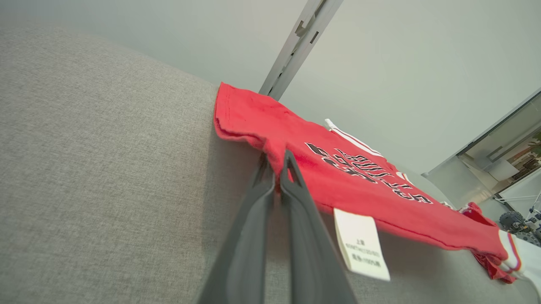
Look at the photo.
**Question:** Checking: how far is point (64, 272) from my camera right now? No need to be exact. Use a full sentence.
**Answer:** The camera's distance to point (64, 272) comes out to 11 centimetres.

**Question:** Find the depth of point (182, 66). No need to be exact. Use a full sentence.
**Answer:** The photo places point (182, 66) at a depth of 59 centimetres.

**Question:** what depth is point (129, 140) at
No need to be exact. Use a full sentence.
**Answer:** Point (129, 140) has a depth from the camera of 19 centimetres.

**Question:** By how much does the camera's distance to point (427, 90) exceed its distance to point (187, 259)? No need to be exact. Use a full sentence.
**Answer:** The extra depth of point (427, 90) over point (187, 259) is 60 centimetres.

